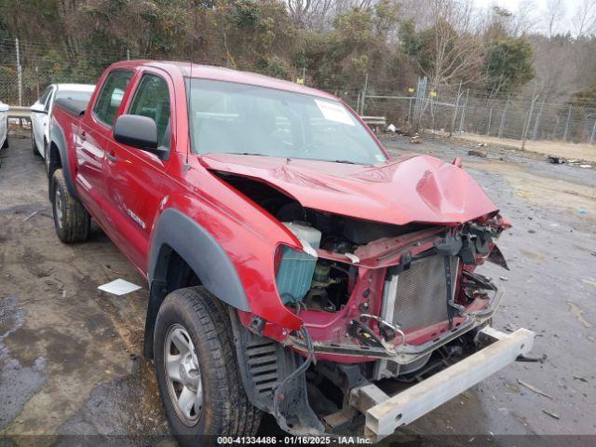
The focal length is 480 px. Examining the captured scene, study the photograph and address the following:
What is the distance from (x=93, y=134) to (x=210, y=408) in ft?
9.39

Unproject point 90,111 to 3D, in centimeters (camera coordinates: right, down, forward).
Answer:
(-193, -104, 450)

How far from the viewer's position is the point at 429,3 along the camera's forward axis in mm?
28984

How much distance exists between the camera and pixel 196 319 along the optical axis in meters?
2.26

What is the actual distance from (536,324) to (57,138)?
512 cm

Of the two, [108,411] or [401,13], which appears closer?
[108,411]

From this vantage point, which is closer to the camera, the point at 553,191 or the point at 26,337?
the point at 26,337

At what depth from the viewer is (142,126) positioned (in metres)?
2.79

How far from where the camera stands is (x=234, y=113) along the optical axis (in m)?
3.30

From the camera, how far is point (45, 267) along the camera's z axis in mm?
4641

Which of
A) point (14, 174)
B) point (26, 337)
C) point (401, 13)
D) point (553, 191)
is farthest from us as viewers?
point (401, 13)

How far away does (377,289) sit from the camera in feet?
7.40

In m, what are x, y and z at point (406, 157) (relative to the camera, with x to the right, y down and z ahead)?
(0.75, -0.45, 3.32)

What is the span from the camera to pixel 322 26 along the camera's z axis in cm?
2962

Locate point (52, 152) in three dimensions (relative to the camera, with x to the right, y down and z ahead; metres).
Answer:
(-2.81, -0.82, 5.55)

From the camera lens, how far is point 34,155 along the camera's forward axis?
10.2m

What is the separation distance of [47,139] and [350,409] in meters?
7.79

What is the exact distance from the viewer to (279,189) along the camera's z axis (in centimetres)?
220

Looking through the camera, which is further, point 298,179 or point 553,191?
point 553,191

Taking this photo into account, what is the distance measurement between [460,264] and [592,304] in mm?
2992

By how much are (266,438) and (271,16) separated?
19.3 meters

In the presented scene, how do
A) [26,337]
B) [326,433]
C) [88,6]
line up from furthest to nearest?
[88,6], [26,337], [326,433]

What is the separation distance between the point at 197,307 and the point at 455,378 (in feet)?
4.08
